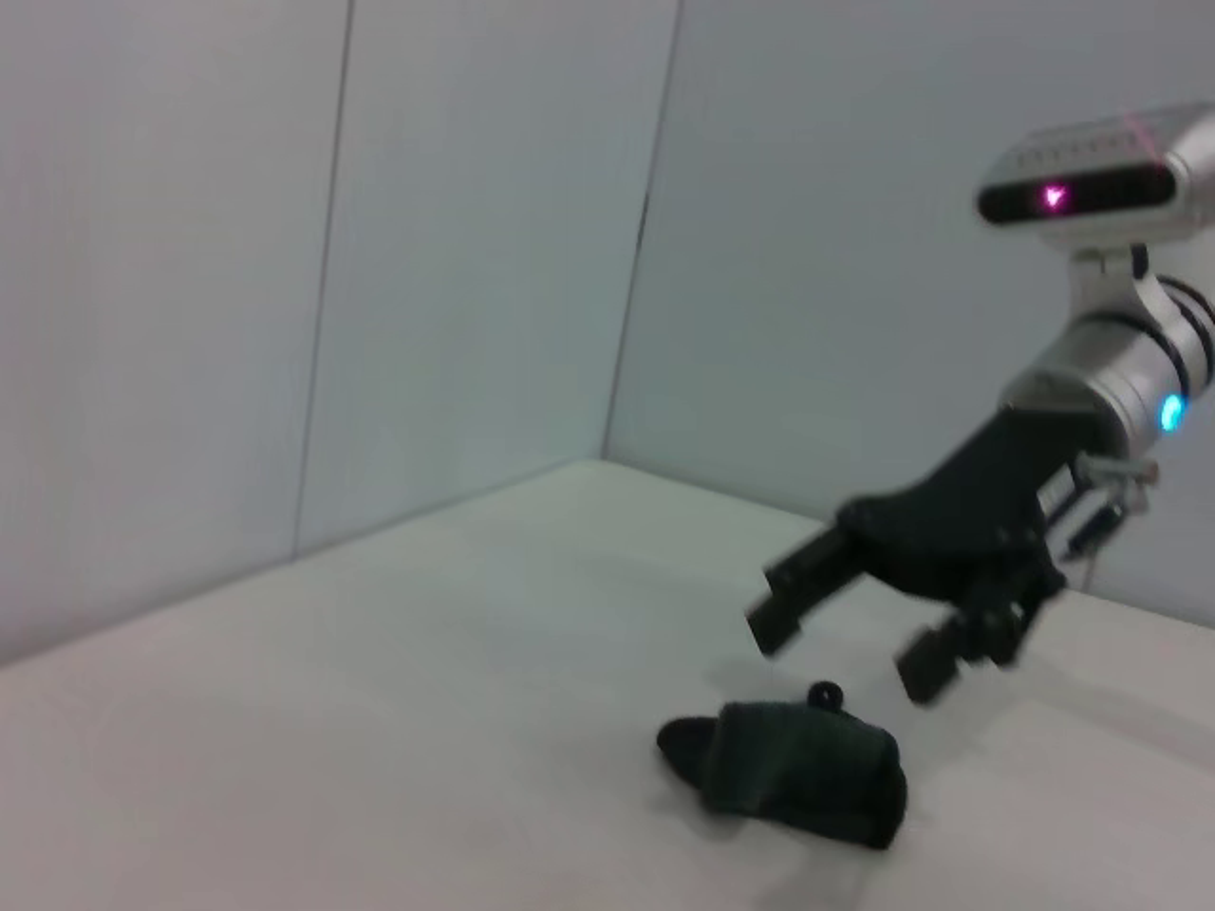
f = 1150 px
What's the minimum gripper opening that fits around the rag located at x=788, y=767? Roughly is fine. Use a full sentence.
The real width of the rag located at x=788, y=767 is roughly 5 cm.
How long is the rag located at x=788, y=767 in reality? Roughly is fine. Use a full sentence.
The longest side of the rag located at x=788, y=767 is approximately 10 cm.
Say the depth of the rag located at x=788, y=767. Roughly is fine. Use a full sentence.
Judging by eye, the rag located at x=788, y=767 is 46 cm from the camera.
